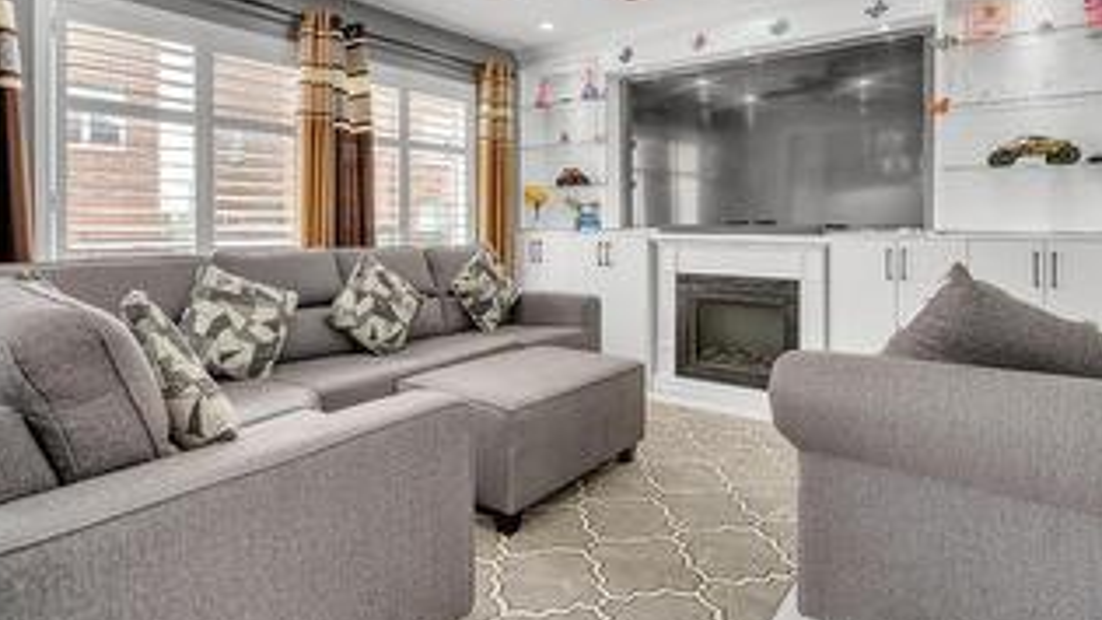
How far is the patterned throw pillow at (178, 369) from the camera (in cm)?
141.5
